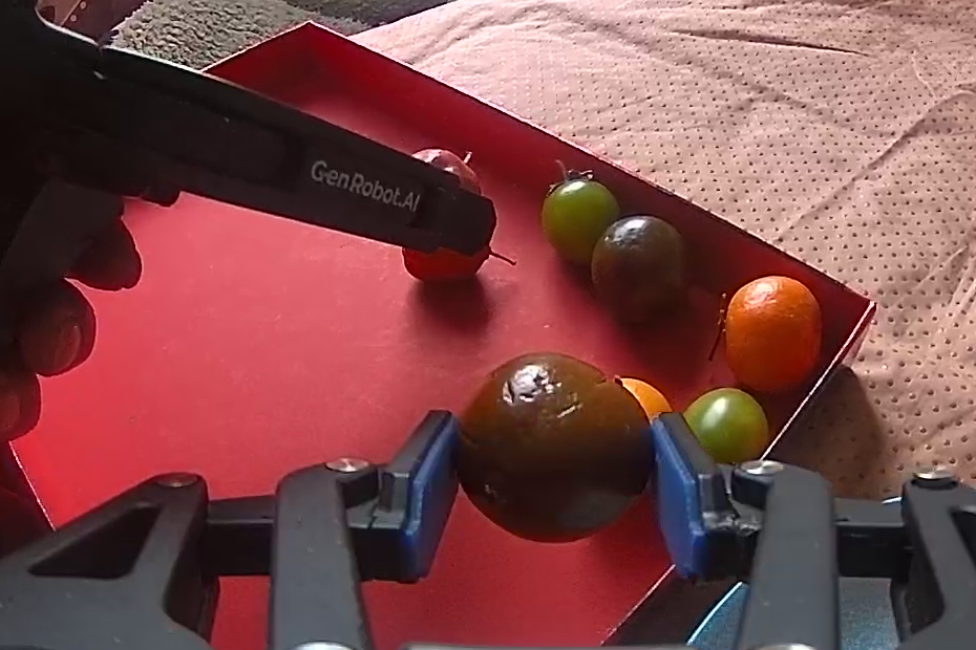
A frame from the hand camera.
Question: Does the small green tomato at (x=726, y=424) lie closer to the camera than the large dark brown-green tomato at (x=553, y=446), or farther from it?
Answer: farther

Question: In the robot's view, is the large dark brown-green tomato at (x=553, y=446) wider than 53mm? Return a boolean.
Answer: false

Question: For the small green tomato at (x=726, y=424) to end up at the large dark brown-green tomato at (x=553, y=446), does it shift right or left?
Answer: left

